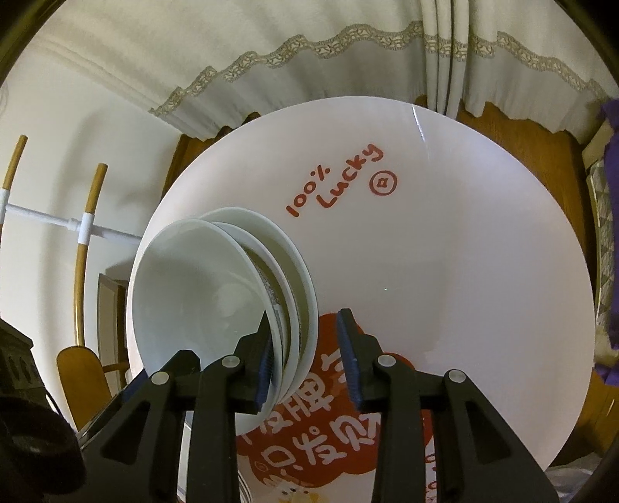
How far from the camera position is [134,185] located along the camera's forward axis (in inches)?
47.88

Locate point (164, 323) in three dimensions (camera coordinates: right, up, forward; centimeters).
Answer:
(-9.1, -4.5, 13.2)

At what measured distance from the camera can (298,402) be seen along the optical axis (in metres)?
0.185

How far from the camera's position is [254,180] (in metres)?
0.236

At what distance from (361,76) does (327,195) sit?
0.865m

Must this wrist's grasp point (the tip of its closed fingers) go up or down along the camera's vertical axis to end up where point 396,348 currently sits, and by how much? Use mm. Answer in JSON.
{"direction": "down", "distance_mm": 34}

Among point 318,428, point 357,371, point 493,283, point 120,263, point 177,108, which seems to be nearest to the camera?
point 357,371

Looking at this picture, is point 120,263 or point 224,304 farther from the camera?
point 120,263

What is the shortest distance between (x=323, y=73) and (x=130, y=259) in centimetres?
151.0

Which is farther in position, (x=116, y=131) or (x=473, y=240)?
(x=116, y=131)

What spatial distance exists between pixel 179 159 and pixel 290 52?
115.4cm

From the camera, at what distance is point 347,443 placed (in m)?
0.161

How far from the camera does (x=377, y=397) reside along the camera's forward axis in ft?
0.220

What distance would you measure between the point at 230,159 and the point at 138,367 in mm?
335

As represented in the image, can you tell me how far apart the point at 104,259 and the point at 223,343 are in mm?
1499

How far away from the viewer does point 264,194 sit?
228 millimetres

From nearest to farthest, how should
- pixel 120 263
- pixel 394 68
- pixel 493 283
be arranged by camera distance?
pixel 493 283
pixel 394 68
pixel 120 263

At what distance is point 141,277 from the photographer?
0.125 meters

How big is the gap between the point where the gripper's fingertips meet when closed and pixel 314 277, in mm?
69

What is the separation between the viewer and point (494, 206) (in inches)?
5.74

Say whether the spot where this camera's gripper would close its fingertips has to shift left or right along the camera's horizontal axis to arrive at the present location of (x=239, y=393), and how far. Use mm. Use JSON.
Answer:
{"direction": "left", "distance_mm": 22}

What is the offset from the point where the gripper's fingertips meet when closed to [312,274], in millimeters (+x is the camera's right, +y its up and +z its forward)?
(5, 20, 68)

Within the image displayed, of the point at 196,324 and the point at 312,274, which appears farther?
the point at 312,274

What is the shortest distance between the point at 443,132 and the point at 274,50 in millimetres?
834

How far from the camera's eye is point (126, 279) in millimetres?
1249

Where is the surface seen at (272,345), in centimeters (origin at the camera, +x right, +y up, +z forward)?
(-1.3, -3.8, 9.4)

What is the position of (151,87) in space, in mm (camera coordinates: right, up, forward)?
(-726, 795, 756)
